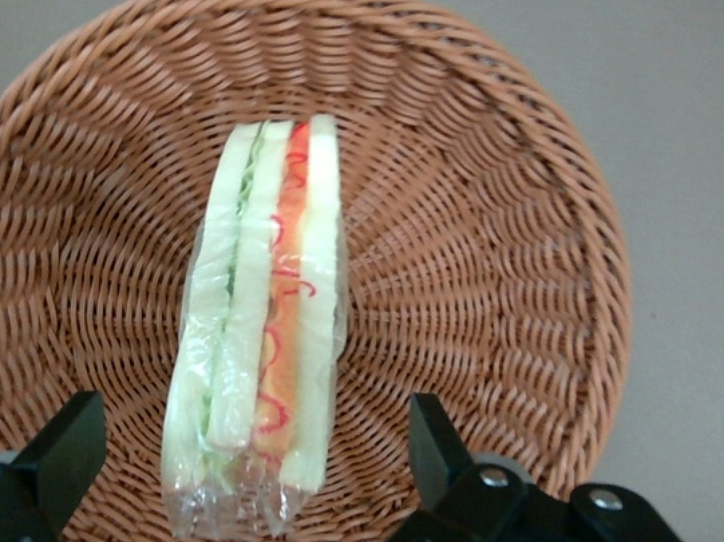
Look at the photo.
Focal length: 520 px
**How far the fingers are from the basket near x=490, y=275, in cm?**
Roughly 14.4 cm.

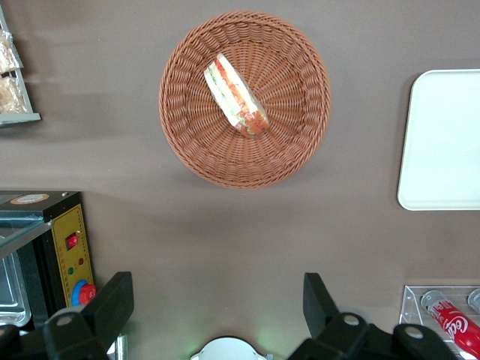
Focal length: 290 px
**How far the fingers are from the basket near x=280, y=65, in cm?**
Roughly 44.5 cm.

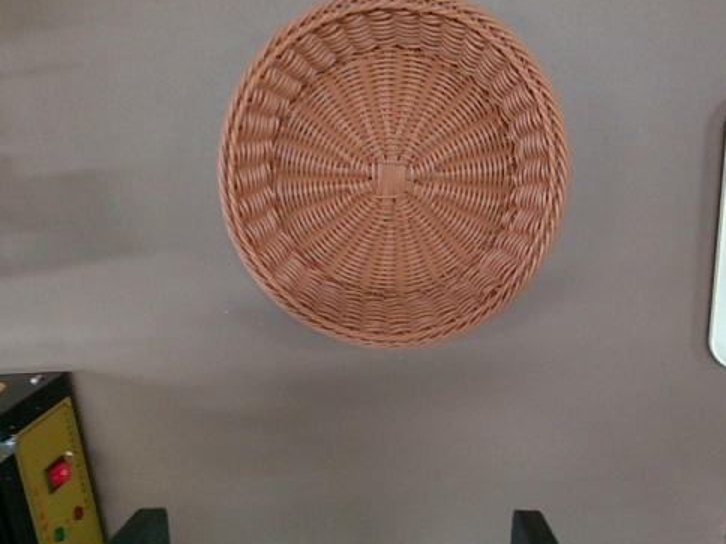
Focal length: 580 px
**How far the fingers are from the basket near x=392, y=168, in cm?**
Roughly 41.5 cm.

